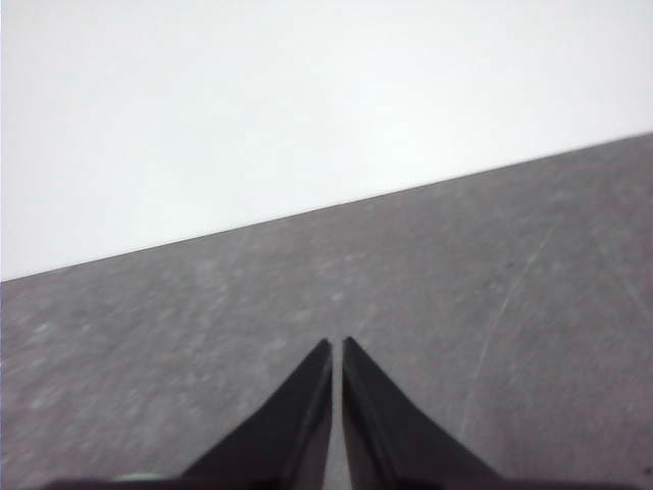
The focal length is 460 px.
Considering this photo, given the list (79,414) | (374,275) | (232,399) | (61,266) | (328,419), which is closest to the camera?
(328,419)

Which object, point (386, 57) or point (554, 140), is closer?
point (386, 57)

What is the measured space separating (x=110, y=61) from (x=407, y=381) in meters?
0.59

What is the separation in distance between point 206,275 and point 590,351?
47.7 cm

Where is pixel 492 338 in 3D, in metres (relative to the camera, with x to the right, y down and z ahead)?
(0.137, 0.082, 0.399)

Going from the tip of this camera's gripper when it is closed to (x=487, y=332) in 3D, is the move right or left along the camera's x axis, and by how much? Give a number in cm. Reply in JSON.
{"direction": "right", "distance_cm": 13.4}

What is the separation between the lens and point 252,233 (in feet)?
2.44

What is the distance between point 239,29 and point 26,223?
47.6 cm

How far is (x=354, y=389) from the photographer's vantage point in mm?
94

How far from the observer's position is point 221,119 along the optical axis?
68.6 cm

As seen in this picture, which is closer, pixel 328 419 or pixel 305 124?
pixel 328 419

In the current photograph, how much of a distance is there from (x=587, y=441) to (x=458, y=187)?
465mm

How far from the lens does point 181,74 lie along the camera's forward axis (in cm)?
65.5

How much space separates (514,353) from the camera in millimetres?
378

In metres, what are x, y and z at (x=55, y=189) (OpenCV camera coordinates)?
(-0.443, -0.086, 0.734)

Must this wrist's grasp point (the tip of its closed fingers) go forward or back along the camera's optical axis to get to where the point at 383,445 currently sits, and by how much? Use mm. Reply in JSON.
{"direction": "back", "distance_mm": 50}

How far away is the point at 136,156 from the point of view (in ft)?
2.33

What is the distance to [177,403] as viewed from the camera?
0.42 m

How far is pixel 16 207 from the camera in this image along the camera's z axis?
0.75 metres

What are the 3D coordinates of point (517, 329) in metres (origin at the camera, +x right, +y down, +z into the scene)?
(0.160, 0.075, 0.402)

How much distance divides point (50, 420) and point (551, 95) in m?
0.74

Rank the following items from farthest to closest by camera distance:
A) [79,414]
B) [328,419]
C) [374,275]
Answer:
[374,275] > [79,414] > [328,419]

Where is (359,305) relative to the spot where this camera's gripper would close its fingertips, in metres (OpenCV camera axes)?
(0.026, 0.037, 0.367)

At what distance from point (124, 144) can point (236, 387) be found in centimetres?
45.8

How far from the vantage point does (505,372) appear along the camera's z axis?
1.191 feet

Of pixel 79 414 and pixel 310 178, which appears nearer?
pixel 79 414

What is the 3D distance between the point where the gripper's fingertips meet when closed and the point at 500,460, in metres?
0.23
